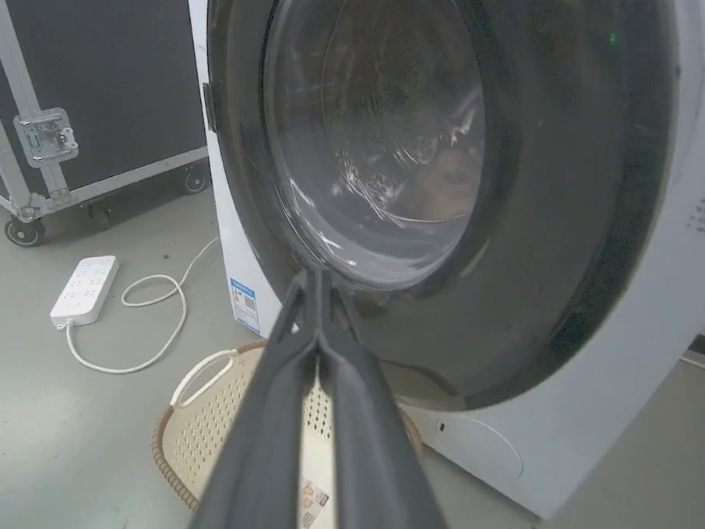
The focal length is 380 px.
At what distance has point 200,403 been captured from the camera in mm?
516

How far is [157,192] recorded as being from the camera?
1.378 metres

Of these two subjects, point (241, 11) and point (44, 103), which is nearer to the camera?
point (241, 11)

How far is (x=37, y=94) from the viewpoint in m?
0.795

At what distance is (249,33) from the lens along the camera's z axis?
0.415 metres

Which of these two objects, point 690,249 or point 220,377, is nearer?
point 690,249

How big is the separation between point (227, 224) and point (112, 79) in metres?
0.669

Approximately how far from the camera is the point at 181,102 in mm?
1139

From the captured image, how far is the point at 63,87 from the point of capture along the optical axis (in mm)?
839

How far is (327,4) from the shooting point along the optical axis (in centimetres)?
38.6

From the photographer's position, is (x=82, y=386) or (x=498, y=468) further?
(x=82, y=386)

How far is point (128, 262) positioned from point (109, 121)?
391 millimetres

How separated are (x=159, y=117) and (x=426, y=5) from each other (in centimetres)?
101.6

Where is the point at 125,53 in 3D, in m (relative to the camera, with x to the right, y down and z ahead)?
(-0.605, -0.567, 0.938)

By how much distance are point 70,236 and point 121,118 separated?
41.1 centimetres

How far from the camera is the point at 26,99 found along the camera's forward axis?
0.783m

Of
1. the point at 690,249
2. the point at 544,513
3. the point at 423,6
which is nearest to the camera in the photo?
the point at 690,249

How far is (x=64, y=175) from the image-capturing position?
91.1 centimetres

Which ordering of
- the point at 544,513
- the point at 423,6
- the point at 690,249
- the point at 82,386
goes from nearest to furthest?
1. the point at 690,249
2. the point at 423,6
3. the point at 544,513
4. the point at 82,386

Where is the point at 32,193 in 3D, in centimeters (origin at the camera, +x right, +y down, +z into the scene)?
(-80.9, -18.0, 86.5)

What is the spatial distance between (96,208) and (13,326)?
437 millimetres

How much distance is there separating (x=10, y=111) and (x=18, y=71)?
9.3 cm

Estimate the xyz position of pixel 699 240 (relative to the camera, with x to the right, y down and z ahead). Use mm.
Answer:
(247, -17, 291)
